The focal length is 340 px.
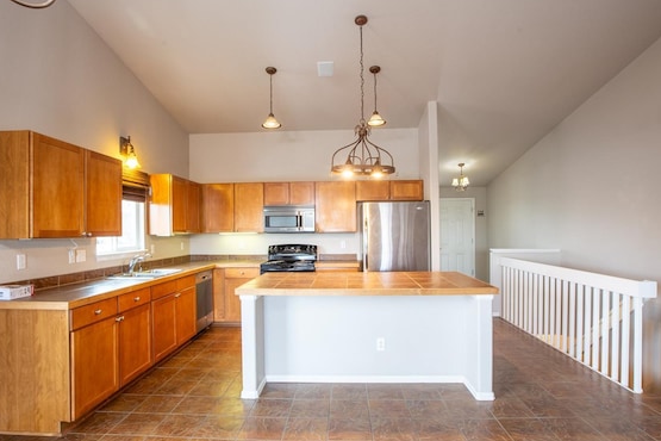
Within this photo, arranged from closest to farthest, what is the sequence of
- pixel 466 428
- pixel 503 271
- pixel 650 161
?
pixel 466 428 < pixel 650 161 < pixel 503 271

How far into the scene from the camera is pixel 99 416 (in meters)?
2.52

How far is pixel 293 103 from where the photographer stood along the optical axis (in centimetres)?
460

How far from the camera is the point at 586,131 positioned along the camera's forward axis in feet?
15.3

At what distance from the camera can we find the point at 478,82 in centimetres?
414

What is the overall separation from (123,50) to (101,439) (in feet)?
12.0

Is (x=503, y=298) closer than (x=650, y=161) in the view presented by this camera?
No

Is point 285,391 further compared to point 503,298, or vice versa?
point 503,298

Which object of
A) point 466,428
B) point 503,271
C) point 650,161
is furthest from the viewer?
point 503,271

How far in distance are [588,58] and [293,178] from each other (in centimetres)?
398

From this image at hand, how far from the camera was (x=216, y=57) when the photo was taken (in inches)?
150

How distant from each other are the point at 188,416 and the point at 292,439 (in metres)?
0.86

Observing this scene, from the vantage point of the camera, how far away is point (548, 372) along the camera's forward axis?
10.2 ft

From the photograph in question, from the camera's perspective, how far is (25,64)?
270 cm

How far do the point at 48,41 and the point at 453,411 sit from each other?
442 cm

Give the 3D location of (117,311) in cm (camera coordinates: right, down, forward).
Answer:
(-172, 74, 274)

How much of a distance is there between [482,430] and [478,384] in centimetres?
43

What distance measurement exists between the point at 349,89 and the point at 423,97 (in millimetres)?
980

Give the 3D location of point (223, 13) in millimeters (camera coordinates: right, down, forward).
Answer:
(-1016, -1954, 3251)

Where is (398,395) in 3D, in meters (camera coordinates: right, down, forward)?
(0.55, 1.41, 2.72)

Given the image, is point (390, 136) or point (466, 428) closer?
point (466, 428)

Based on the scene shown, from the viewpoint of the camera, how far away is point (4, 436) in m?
2.28

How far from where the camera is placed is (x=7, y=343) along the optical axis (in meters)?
2.30
